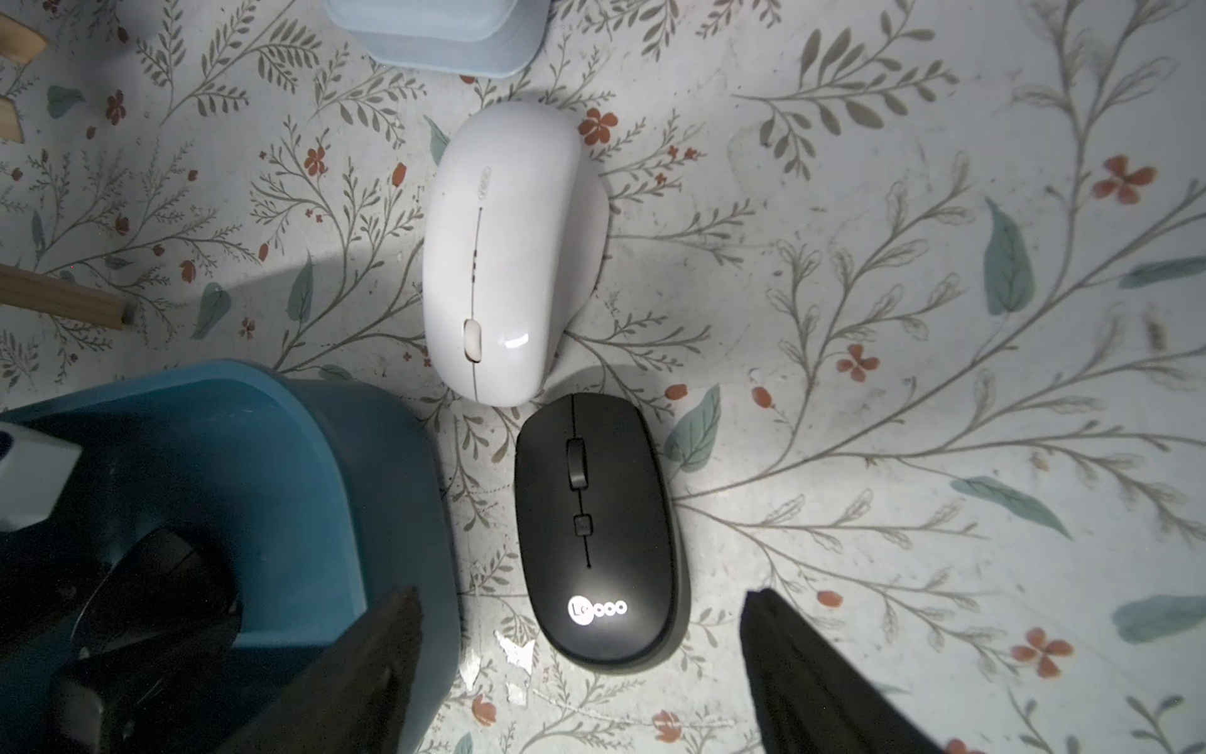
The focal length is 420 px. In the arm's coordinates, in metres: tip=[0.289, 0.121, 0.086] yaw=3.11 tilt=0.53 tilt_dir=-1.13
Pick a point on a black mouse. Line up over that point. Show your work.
Black mouse: pixel (600, 548)
Going straight down, the gripper lands at: (624, 529)
Gap right in the image ~ -0.008 m
Gap up in the image ~ -0.006 m
Image right, in the arm's axes = (cos(yaw), sin(yaw)) = (cos(3.11), sin(3.11)) = (-1.000, 0.032)
Image up, in the arm's axes = (-sin(yaw), cos(yaw)) = (-0.032, -1.000)
Move = gap right * image right + gap up * image up = -0.008 * (-1.000, 0.032) + (-0.006) * (-0.032, -1.000) = (0.008, 0.006) m
Target = tip + move = (0.289, 0.121) + (0.008, 0.006) = (0.297, 0.127) m
Distance to move = sqrt(0.008**2 + 0.006**2) = 0.010 m
Lined up to begin with (within 0.02 m)? 0.010 < 0.02, so yes
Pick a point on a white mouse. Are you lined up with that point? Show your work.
White mouse: pixel (517, 213)
Going straight down, the gripper lands at: (624, 529)
Gap right in the image ~ -0.037 m
Gap up in the image ~ 0.101 m
Image right, in the arm's axes = (cos(yaw), sin(yaw)) = (cos(3.11), sin(3.11)) = (-1.000, 0.032)
Image up, in the arm's axes = (-sin(yaw), cos(yaw)) = (-0.032, -1.000)
Move = gap right * image right + gap up * image up = -0.037 * (-1.000, 0.032) + 0.101 * (-0.032, -1.000) = (0.034, -0.102) m
Target = tip + move = (0.289, 0.121) + (0.034, -0.102) = (0.323, 0.019) m
Distance to move = sqrt(0.034**2 + (-0.102)**2) = 0.108 m
Lined up (within 0.02 m)? 0.108 >= 0.02, so no
